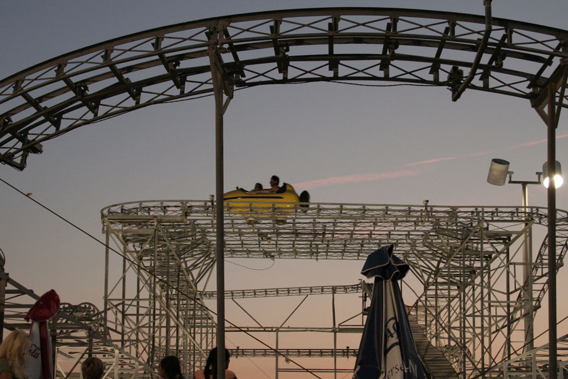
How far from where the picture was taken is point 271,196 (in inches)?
984

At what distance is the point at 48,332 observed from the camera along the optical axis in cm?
1066

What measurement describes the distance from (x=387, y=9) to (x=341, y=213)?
39.8 ft

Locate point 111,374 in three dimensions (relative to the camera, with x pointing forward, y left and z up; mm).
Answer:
(31748, 6544, -7019)

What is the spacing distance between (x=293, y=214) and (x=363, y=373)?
47.1ft

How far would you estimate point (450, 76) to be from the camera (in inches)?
572

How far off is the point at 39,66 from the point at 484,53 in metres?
7.79

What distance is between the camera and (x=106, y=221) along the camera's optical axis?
25.3 m

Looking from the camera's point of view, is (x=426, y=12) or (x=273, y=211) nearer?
(x=426, y=12)

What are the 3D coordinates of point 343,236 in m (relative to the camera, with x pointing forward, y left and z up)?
(28.62, -2.04, -1.62)

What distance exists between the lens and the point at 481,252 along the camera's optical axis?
2645 centimetres

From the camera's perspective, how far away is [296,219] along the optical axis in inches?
1035

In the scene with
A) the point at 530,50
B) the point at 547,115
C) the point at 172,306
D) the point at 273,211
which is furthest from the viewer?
the point at 172,306

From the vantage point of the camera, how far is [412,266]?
31.3m

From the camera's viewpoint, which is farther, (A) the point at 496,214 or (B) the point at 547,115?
(A) the point at 496,214

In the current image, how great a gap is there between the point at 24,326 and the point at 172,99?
6636 mm

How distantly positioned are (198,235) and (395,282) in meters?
17.7

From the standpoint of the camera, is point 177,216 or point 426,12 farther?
point 177,216

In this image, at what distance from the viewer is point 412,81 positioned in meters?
14.5

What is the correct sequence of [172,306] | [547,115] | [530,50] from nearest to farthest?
[547,115] < [530,50] < [172,306]

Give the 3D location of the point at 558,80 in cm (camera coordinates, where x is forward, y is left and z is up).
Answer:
(1024, -335, 134)

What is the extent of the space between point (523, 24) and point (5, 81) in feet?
29.9

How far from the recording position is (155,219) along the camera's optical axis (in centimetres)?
2518
